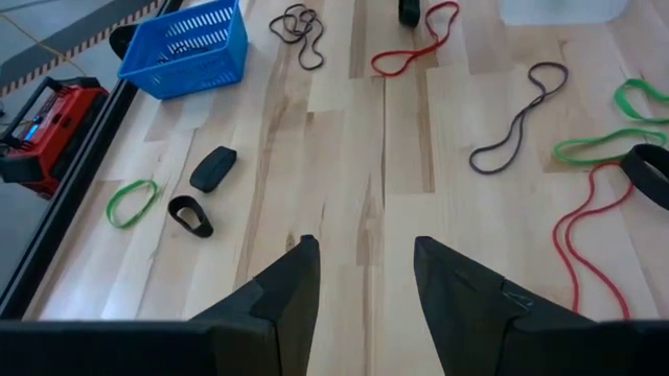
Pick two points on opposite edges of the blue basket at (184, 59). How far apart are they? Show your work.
Physical size ≈ 16.0 cm
Edge pixels: (121, 65), (246, 37)
Apparent size = √((246 - 121)² + (65 - 37)²) = 128 px
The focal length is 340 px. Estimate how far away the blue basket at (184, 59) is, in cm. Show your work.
Distance from the camera = focal length × physical size / apparent size = 340 × 16.0 / 128 = 42.5 cm
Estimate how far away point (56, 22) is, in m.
2.81
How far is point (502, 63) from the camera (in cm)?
34.5
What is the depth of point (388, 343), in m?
0.24
